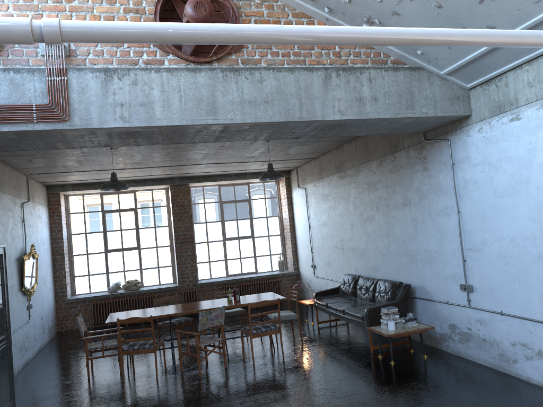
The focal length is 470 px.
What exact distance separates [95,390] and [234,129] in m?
4.49

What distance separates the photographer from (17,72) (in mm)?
4934

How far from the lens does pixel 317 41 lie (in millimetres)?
2360

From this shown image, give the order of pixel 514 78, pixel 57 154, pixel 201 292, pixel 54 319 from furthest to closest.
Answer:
pixel 201 292, pixel 54 319, pixel 57 154, pixel 514 78

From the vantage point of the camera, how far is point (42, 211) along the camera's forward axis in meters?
11.7

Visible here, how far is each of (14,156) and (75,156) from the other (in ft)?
3.37

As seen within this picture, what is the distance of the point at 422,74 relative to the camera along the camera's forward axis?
244 inches

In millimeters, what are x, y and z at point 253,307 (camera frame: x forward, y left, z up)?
(7717, 300, -1710)

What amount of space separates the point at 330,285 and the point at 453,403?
6.57 metres

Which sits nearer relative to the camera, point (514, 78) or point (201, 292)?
point (514, 78)

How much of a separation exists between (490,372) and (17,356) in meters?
7.98

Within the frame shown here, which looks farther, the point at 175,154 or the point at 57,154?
the point at 175,154

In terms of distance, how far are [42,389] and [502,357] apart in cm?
678

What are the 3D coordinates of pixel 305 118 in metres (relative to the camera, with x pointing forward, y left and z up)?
(5.72, -0.41, 1.04)

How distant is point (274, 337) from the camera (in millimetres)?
9399

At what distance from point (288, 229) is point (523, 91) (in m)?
9.53

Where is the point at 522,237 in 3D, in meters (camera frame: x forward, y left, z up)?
(5.66, -3.02, -0.41)

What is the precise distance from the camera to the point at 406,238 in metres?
8.18

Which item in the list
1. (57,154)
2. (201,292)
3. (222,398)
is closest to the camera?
(222,398)

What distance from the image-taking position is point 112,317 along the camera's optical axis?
816 centimetres

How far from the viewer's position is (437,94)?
20.4ft

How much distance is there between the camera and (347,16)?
5.74 meters

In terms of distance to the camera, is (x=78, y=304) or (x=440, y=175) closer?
(x=440, y=175)
